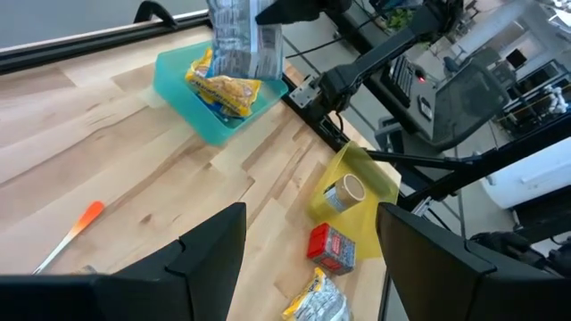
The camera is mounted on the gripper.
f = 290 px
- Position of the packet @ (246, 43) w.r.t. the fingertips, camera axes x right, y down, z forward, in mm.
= -65, -179, 275
